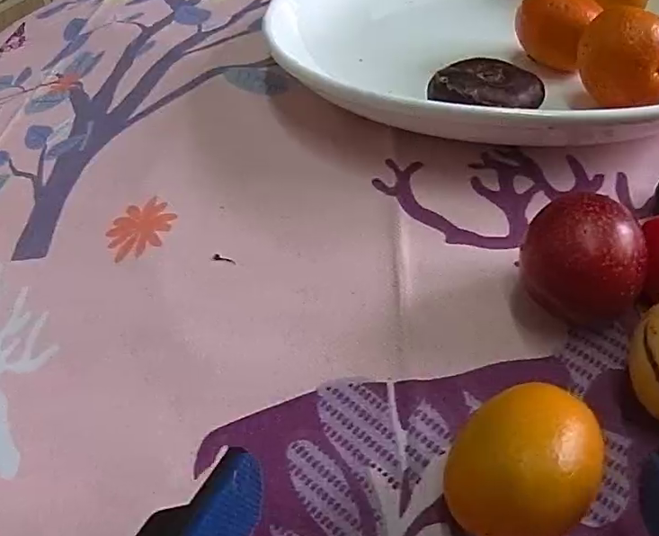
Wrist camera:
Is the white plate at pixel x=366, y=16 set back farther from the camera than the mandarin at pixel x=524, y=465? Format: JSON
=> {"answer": true}
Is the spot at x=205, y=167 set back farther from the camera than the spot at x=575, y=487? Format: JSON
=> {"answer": true}
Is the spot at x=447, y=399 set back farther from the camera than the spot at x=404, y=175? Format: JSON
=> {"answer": false}
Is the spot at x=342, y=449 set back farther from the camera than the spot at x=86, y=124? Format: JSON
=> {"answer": false}
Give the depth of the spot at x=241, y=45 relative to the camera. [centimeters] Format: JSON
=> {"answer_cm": 31.9}
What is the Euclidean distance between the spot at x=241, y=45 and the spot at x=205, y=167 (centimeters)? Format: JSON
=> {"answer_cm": 11.9}
